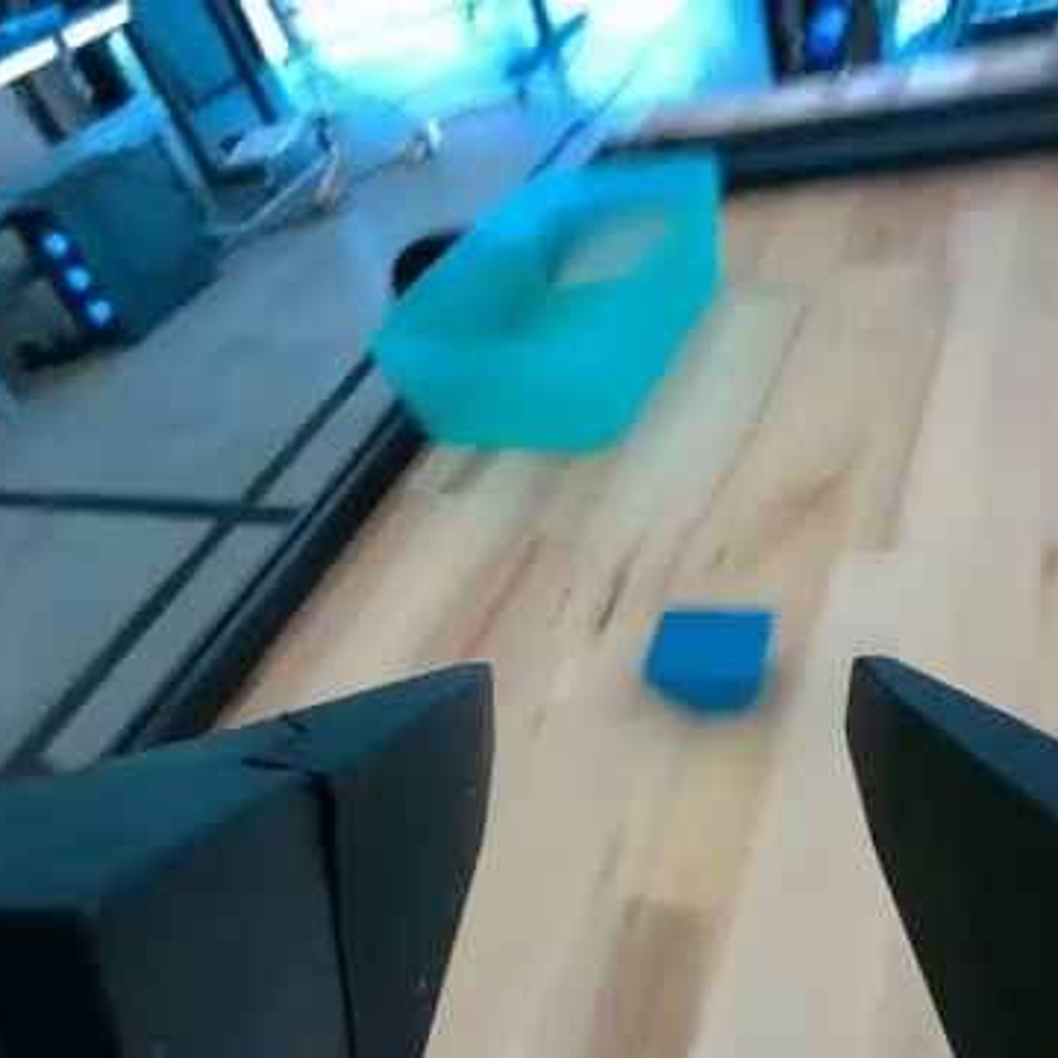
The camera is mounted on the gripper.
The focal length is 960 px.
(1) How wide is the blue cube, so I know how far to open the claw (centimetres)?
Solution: 4.1
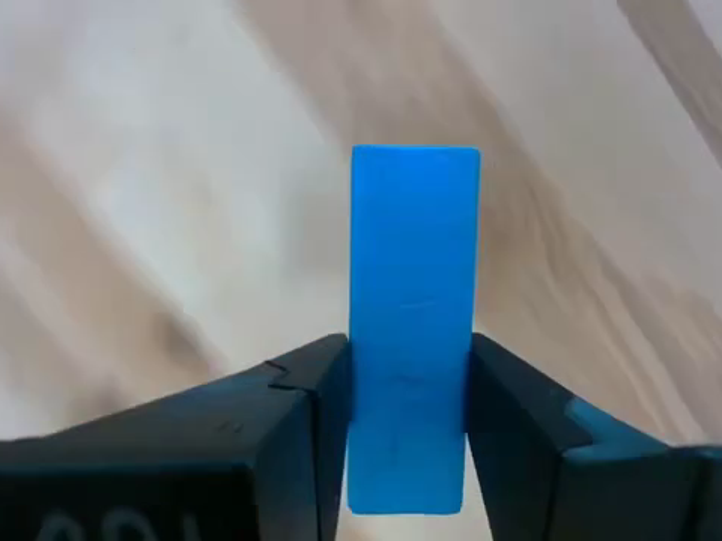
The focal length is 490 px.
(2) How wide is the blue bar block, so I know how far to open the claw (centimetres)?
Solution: 2.4
